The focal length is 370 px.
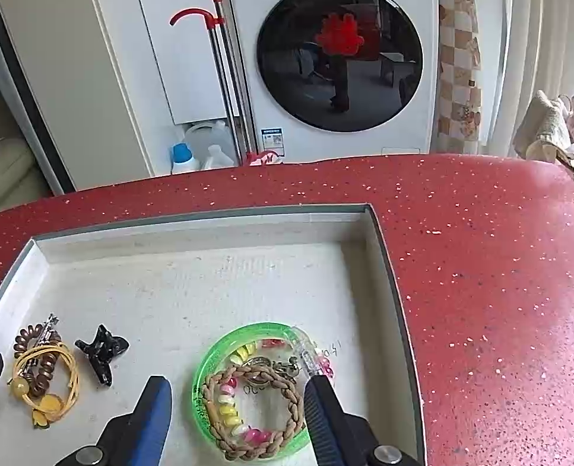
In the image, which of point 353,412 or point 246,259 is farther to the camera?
point 246,259

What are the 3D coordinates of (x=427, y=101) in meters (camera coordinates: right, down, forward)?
(0.463, -0.442, 1.083)

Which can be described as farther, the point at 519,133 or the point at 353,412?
the point at 519,133

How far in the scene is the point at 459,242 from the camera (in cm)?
27.8

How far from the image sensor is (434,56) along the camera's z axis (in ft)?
3.234

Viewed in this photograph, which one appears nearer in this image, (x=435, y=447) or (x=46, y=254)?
(x=435, y=447)

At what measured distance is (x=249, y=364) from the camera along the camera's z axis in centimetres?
18.7

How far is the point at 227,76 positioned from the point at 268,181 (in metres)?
0.634

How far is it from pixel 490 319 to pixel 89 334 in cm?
28.4

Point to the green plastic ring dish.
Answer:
(208, 364)

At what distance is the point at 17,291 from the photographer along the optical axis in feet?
0.799

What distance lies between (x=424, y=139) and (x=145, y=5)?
3.228 ft

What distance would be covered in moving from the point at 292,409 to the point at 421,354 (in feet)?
0.306

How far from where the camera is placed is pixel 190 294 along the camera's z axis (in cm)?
24.9

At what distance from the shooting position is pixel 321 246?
0.277 m

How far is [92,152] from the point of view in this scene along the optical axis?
88.7 centimetres

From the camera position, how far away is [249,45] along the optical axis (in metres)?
0.973

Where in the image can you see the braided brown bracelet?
(253, 411)

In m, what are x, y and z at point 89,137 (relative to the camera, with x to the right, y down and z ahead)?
(-0.510, -0.275, 0.854)
